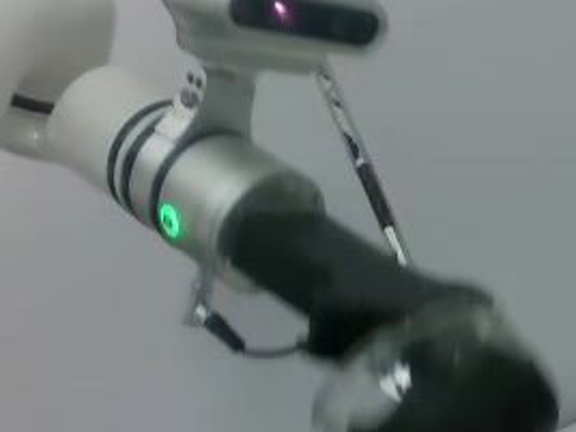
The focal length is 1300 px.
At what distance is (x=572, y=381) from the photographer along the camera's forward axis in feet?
2.79

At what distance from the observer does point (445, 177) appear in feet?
2.72

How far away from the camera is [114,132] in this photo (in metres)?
0.61

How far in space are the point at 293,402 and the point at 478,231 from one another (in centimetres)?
16.4

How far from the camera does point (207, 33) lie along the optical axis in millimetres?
562

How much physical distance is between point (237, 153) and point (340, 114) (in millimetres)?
236

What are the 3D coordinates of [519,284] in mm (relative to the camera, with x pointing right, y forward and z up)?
(150, 841, -45)

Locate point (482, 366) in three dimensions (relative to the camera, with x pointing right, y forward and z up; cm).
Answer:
(6.8, 45.4, -5.3)

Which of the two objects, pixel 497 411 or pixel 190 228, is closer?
pixel 497 411

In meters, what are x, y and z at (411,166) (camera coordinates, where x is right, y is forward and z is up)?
(0.078, 0.827, 0.032)

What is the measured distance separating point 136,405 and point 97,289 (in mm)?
79

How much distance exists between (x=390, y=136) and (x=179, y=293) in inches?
6.52

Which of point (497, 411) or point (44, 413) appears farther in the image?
point (44, 413)

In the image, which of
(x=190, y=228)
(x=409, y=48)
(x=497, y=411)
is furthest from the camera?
(x=409, y=48)

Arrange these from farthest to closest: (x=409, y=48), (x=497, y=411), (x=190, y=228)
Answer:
1. (x=409, y=48)
2. (x=190, y=228)
3. (x=497, y=411)

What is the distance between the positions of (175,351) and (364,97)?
0.20 metres

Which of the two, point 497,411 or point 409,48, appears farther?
point 409,48

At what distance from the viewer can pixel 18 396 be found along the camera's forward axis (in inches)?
33.29

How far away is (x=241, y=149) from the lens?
591 mm

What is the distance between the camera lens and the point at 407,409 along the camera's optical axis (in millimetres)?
452

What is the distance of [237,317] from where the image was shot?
0.84m

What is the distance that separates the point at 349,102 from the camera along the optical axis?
0.82 metres

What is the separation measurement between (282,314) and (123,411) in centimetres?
11.8
